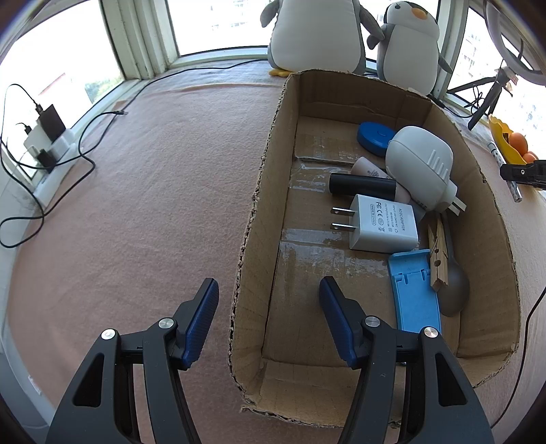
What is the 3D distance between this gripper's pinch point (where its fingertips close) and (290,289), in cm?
1.5

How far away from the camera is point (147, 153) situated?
0.693 feet

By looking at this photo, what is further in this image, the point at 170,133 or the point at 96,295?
the point at 170,133

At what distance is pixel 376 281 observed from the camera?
12.3 centimetres

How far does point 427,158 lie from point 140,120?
375 millimetres

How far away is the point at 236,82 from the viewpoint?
0.290 meters

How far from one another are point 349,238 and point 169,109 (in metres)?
0.310

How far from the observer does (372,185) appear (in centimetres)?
13.6

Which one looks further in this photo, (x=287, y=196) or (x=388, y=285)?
(x=287, y=196)

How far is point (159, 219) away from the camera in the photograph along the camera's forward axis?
0.535 ft

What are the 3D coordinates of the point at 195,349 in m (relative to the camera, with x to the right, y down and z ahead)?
(-0.030, 0.050, 0.072)

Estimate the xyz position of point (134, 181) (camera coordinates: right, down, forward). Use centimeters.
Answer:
(-14.5, -4.9, 18.9)

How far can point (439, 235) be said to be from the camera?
121 millimetres

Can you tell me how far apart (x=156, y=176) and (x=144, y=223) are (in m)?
0.056

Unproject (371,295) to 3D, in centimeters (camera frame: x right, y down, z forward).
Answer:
(6.6, 4.4, 11.9)

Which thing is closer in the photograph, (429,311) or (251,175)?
(429,311)

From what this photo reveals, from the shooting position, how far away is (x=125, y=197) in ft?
0.586

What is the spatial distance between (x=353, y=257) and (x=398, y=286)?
0.039 metres

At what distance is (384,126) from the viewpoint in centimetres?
18.3

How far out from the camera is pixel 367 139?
0.172 m

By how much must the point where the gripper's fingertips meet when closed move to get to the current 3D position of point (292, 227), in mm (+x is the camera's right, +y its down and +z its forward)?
(17, -35, 17)

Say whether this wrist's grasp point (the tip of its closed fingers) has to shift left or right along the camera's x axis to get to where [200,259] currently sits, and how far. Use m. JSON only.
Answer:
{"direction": "left", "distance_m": 0.049}

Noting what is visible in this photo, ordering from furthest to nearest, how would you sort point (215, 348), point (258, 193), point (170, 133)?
point (170, 133)
point (215, 348)
point (258, 193)

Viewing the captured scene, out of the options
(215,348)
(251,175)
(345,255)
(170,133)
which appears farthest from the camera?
(170,133)

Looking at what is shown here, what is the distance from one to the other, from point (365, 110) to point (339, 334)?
228 mm

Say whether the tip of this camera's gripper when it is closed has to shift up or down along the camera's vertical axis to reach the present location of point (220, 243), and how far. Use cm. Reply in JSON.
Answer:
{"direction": "up", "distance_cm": 2.3}

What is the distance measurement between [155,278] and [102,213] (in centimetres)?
11.2
